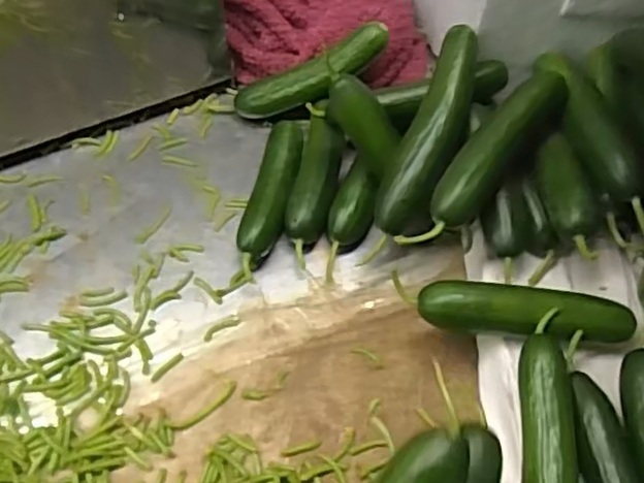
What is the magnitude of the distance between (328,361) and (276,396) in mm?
43

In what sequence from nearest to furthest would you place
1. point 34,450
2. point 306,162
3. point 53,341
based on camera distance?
point 34,450 → point 53,341 → point 306,162

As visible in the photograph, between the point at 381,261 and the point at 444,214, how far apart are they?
9.1 centimetres

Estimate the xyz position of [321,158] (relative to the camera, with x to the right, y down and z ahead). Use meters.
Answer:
(0.000, -0.063, 0.515)

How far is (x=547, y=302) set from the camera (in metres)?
0.416

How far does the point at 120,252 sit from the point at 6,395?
12.2cm

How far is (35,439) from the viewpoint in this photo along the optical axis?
42.3 centimetres

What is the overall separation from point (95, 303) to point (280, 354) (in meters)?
0.136

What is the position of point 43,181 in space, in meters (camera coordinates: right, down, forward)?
(-0.220, -0.048, 0.533)

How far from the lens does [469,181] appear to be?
1.383ft

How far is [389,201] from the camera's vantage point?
0.448 metres

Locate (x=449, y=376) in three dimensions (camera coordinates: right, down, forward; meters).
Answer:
(0.087, 0.092, 0.458)

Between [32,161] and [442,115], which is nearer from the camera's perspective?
[442,115]

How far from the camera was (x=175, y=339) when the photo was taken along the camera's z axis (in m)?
0.466

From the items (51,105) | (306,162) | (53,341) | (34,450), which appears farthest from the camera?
(51,105)

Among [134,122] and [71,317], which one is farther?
[134,122]

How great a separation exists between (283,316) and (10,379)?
18.5 centimetres

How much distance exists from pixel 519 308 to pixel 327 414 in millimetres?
141

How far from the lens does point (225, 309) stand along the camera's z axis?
1.569ft

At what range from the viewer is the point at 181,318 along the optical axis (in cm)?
47.5

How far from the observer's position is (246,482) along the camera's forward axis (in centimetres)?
41.3

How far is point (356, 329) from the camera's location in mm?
474
